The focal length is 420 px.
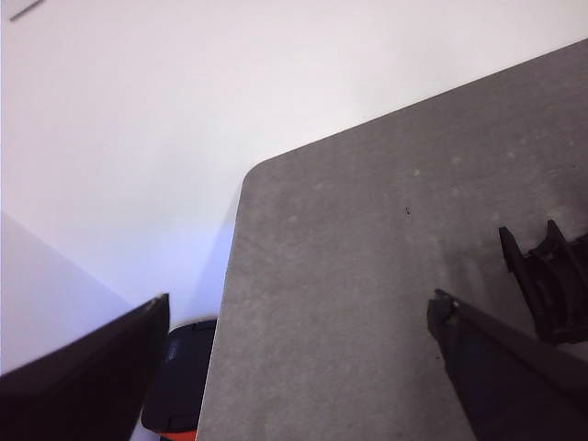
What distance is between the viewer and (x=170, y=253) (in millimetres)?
1163

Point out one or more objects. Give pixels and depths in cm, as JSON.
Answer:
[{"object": "table", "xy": [367, 239], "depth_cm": 67.5}, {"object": "rack", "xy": [551, 286], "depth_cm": 47.9}]

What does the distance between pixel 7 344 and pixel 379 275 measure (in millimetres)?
949

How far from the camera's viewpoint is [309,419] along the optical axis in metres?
0.526

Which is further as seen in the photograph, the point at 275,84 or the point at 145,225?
the point at 145,225

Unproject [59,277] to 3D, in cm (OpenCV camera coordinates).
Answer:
(-66.6, 15.7, 115.6)

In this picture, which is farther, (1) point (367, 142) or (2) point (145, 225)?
(2) point (145, 225)

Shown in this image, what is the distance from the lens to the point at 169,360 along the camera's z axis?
4.159ft

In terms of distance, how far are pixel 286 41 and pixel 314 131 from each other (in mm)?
205

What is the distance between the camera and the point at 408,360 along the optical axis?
1.703 ft

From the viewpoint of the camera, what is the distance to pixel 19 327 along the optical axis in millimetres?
1049

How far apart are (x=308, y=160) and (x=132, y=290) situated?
76.3cm

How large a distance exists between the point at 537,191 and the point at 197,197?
728mm

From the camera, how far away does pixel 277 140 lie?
0.916 m

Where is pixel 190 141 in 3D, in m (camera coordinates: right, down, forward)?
(-0.238, -0.171, 0.903)

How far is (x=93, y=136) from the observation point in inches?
34.63

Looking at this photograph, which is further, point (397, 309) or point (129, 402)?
point (397, 309)

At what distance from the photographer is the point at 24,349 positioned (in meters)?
1.050
